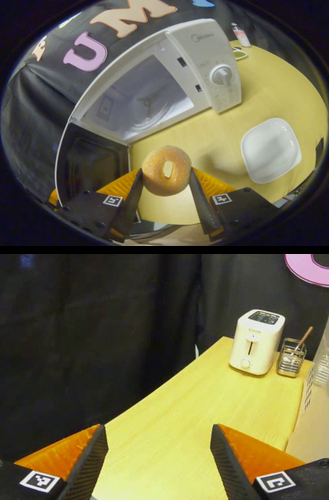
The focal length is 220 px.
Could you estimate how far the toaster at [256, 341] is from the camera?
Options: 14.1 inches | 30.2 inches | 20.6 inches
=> 20.6 inches
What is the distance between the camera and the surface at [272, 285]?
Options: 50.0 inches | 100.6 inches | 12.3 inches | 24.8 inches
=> 24.8 inches
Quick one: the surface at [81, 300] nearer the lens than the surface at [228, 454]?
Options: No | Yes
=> No
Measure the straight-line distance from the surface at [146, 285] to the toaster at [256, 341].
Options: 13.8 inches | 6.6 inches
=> 13.8 inches
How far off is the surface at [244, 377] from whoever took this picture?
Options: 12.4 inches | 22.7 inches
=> 22.7 inches
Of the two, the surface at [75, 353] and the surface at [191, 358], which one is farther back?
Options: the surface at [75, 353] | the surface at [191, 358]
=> the surface at [191, 358]
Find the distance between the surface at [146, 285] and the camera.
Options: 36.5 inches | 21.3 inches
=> 21.3 inches
